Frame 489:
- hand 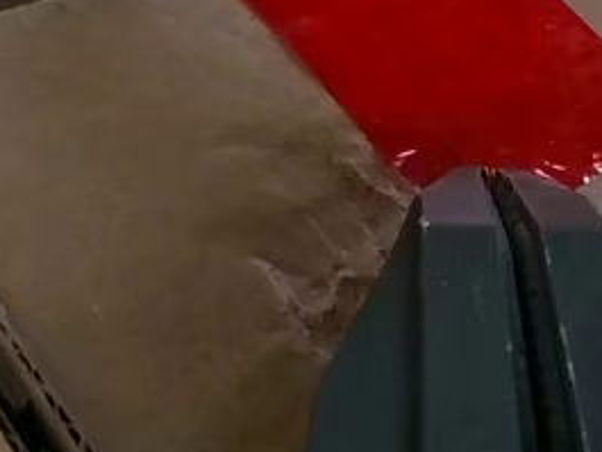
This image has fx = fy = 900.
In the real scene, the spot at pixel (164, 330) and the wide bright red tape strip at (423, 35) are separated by 63 millimeters, point to point.
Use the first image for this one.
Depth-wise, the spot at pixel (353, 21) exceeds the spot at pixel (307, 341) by 33 millimeters.
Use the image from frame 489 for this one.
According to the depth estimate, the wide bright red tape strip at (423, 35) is 132 millimeters from the camera.
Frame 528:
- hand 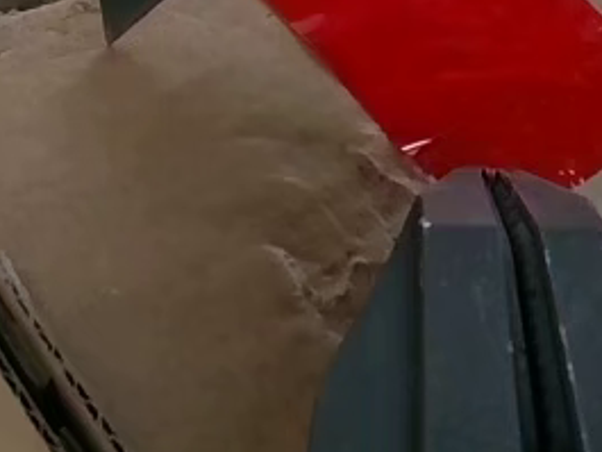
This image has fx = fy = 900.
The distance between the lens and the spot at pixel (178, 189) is 105 millimeters.
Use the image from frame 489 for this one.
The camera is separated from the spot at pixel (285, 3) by 129 millimeters.
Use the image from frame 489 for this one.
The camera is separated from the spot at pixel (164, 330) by 94 millimeters.
